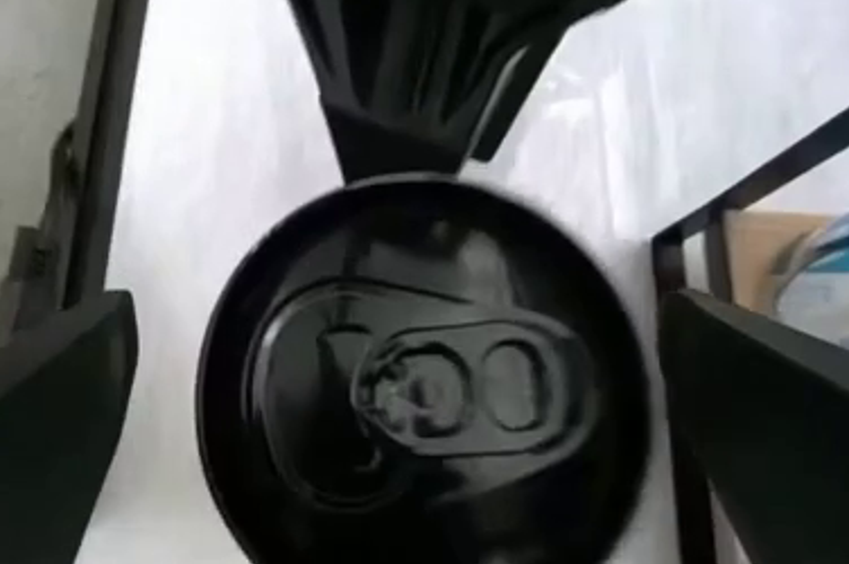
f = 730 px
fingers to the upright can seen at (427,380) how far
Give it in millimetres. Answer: About 21 mm straight-line.
